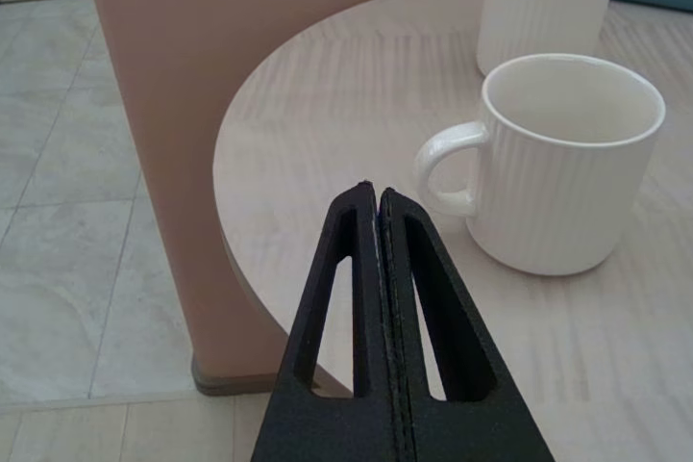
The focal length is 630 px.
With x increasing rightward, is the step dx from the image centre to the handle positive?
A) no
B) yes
B)
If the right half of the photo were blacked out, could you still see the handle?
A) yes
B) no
B)
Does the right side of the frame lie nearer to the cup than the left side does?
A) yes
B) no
A)
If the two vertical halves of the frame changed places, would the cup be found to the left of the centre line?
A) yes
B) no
A)
